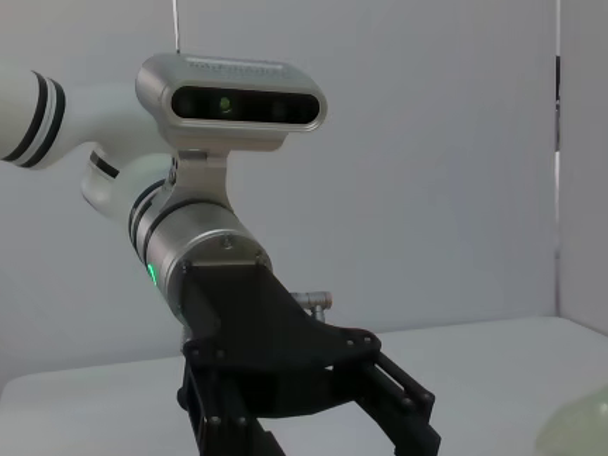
Operator: Find which of point (x=280, y=261) and point (x=536, y=421) lies farther from the camera. Use a full sentence.
Robot: Of the pair point (x=280, y=261) and point (x=536, y=421), the one farther out is point (x=280, y=261).
Operator: Length of the straight line joining point (x=536, y=421) and point (x=390, y=446)? No need to be exact. Use a full sentence.
Robot: A straight line from point (x=536, y=421) to point (x=390, y=446) would be 12cm long.
Operator: Of the two, point (x=148, y=52) and point (x=390, y=446), which is closest to the camera? Use a full sentence.
Robot: Looking at point (x=148, y=52) and point (x=390, y=446), what sits nearer the lens is point (x=390, y=446).
Operator: What distance separates point (x=280, y=261) from point (x=148, y=52)? No need to be exact. Use a full sentence.
Robot: The Euclidean distance from point (x=280, y=261) to point (x=148, y=52) measures 25cm.
Operator: Point (x=230, y=23) and point (x=394, y=241): distance? No need to be exact. Use a full sentence.
Robot: The estimated distance from point (x=394, y=241) to point (x=230, y=23) is 29cm.
Operator: Tell me how far into the scene point (x=394, y=241) sits, measured from the camera. No need to be exact. Use a full sentence.
Robot: The estimated depth of point (x=394, y=241) from the camera is 92cm.
